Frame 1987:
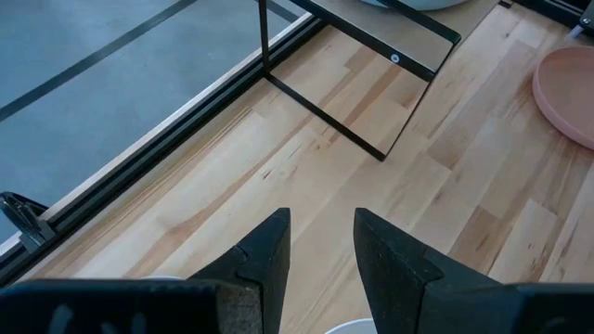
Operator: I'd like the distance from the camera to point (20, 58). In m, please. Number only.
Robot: 1.558
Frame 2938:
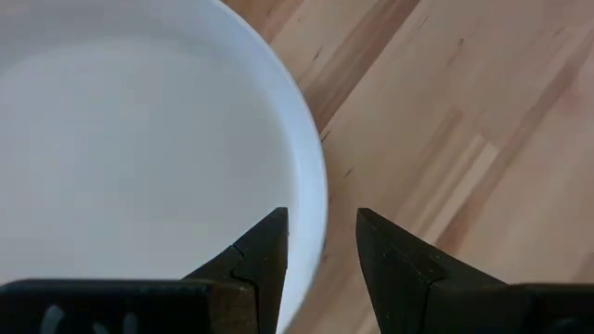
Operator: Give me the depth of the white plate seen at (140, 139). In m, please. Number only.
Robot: 0.134
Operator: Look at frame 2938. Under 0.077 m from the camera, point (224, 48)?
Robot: No.
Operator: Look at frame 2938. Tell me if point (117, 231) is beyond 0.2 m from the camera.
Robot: No.
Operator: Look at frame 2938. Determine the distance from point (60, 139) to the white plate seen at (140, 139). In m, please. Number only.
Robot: 0.032
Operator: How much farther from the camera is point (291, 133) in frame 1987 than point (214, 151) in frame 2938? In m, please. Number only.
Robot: 0.246
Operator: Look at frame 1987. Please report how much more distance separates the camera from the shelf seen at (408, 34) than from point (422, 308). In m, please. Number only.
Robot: 0.198
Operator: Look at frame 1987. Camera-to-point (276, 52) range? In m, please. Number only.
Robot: 0.429
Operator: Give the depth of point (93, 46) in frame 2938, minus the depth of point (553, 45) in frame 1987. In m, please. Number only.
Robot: -0.352
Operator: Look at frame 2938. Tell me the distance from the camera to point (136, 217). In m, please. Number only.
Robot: 0.136
